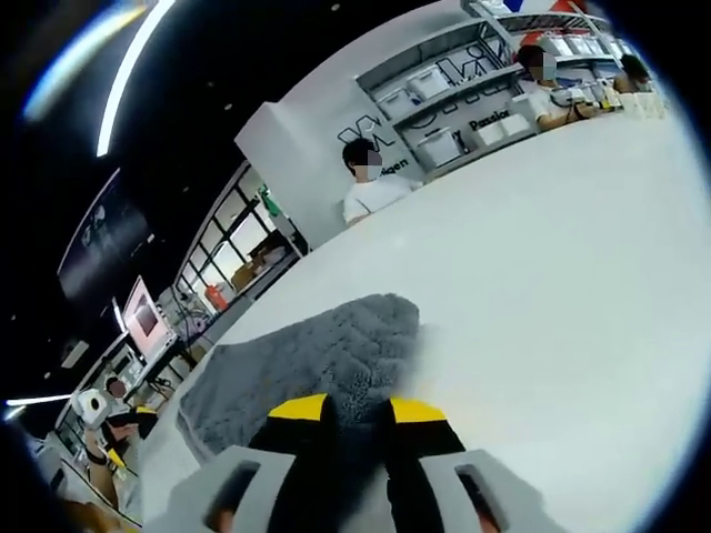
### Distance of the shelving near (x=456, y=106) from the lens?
Roughly 1728 mm

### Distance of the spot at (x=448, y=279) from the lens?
Roughly 216 mm

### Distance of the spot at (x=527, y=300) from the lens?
Roughly 129 mm

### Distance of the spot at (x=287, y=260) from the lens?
Roughly 2575 mm

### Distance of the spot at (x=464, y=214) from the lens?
Roughly 331 mm

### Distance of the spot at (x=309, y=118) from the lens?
Roughly 2184 mm

